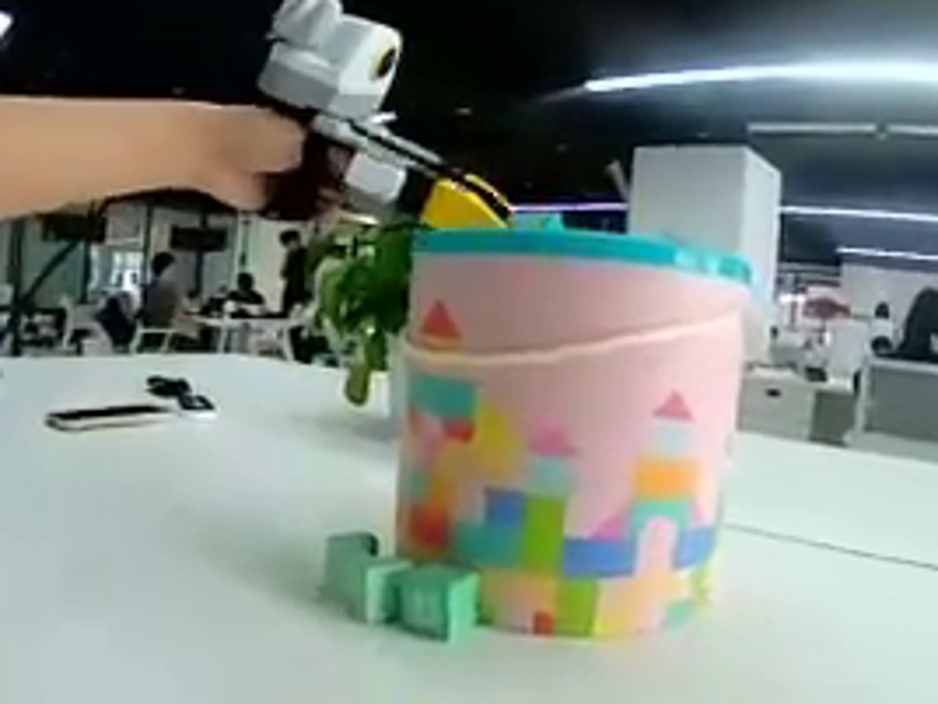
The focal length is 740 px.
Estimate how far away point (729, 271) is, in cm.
36.9
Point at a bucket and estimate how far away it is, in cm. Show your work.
Position in the image: (572, 355)
Endpoints: (545, 630), (585, 233)
Apparent size = sqrt((585 - 545)**2 + (630 - 233)**2) = 399 px
Real size ~ 19.9 cm
Depth = focal length * real size / apparent size = 740 * 19.9 / 399 = 36.9 cm
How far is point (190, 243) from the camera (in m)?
5.496
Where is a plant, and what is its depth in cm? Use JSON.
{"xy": [362, 264], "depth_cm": 83.8}
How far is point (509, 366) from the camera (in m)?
0.353
